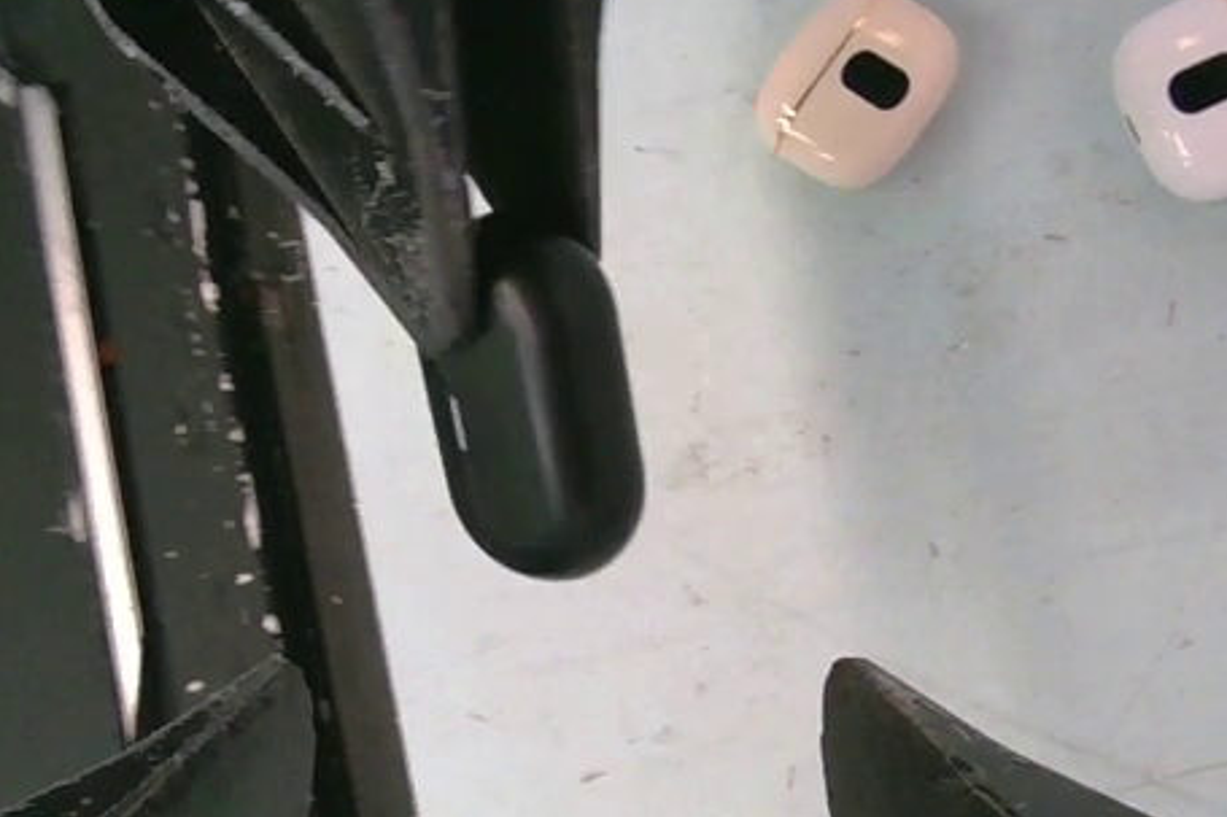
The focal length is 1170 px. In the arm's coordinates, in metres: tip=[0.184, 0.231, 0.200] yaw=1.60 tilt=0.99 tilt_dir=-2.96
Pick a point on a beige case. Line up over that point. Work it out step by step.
Beige case: pixel (831, 136)
Spot straight below the gripper: (718, 660)
Gap right in the image ≈ 0.036 m
Gap up in the image ≈ 0.144 m
Image right, in the arm's axes = (cos(yaw), sin(yaw)) = (cos(1.60), sin(1.60)) = (-0.029, 1.000)
Image up, in the arm's axes = (-sin(yaw), cos(yaw)) = (-1.000, -0.029)
Move = gap right · image right + gap up · image up = 0.036 · (-0.029, 1.000) + 0.144 · (-1.000, -0.029) = (-0.145, 0.032) m
New position = tip + move = (0.184, 0.231) + (-0.145, 0.032) = (0.039, 0.263) m
Distance to move = √((-0.145)² + 0.032²) = 0.148 m
Lined up already (within 0.02 m)? 0.148 ≥ 0.02, so no
